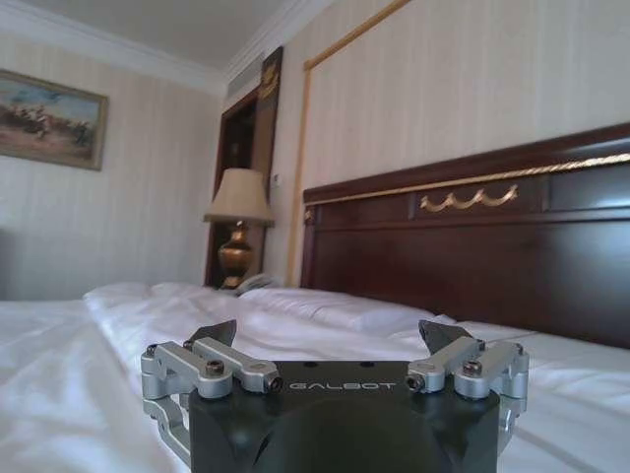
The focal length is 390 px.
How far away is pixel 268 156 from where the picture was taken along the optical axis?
2.567 metres

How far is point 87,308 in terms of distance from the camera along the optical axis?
111.4 cm

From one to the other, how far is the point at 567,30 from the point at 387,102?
2.319 ft

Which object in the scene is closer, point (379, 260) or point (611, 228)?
point (611, 228)

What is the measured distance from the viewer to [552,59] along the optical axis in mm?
1071

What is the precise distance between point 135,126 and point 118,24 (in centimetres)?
75.6

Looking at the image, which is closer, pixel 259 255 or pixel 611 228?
pixel 611 228

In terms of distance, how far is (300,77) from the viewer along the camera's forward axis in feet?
7.678

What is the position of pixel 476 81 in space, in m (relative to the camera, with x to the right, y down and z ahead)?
(0.555, -0.528, 1.276)

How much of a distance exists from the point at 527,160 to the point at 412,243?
474 millimetres

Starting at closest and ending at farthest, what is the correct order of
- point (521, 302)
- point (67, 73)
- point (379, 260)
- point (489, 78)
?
point (521, 302)
point (489, 78)
point (379, 260)
point (67, 73)

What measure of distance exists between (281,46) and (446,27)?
4.861 feet

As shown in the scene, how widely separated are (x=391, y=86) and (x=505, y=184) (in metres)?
0.750

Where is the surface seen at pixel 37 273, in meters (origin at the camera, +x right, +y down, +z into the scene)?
(-2.008, 0.249, 2.810)

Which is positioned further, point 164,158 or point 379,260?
point 164,158

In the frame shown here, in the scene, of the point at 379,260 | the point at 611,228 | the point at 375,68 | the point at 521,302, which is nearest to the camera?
the point at 611,228

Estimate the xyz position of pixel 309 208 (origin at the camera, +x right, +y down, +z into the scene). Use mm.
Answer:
(-5, -158, 1965)

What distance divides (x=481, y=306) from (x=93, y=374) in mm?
1017

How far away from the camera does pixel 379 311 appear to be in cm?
116.8

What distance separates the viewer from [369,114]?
5.693ft

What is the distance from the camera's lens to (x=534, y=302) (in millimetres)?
1018

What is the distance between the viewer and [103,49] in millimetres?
3068

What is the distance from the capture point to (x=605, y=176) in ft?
2.960
